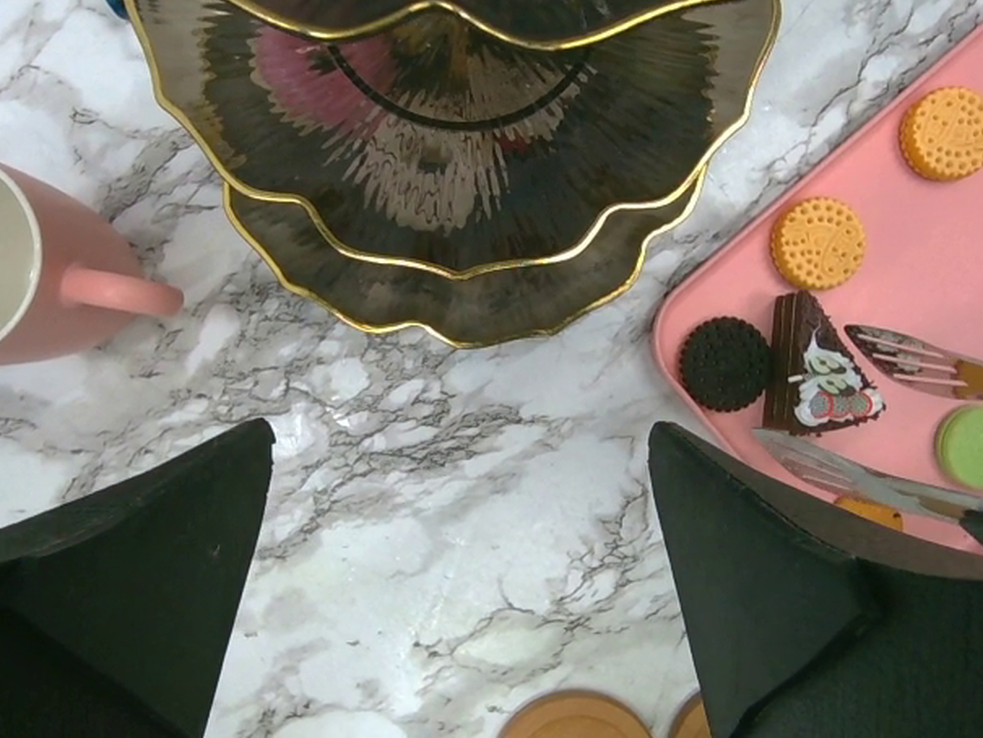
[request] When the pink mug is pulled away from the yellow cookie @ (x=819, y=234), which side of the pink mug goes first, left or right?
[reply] left
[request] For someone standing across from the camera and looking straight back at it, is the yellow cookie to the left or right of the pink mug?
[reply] left
